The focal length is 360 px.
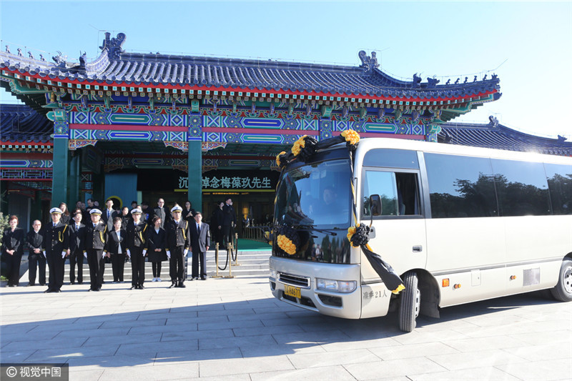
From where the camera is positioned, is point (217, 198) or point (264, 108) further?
point (217, 198)

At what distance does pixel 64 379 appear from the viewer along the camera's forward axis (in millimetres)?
3566

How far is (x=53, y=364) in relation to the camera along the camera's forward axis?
3928 mm

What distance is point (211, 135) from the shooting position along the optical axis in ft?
39.1

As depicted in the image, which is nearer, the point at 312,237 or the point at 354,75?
the point at 312,237

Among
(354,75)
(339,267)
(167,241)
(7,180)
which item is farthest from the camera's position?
(354,75)

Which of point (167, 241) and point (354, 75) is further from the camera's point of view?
point (354, 75)

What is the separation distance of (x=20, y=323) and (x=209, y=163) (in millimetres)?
11463

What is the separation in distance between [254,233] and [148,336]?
12.9 metres

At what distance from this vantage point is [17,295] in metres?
7.94

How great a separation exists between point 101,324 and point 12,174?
10.5 meters

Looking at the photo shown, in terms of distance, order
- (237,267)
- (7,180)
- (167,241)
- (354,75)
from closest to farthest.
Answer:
(167,241), (237,267), (7,180), (354,75)

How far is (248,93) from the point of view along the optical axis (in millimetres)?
11000

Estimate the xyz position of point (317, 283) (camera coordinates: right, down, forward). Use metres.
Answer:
(0.41, 1.19, 4.61)

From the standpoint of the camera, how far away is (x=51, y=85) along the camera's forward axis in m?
10.1

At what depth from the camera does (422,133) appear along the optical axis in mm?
13219

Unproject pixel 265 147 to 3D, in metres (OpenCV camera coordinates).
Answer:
(-0.87, -1.82, 15.27)

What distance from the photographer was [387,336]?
480 centimetres

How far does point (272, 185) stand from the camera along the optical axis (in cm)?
1731

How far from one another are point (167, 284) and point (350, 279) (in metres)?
6.20

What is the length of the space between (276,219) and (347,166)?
5.23 ft

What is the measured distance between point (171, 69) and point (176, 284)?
353 inches

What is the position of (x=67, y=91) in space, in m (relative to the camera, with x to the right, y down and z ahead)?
(-6.44, -2.93, 10.60)
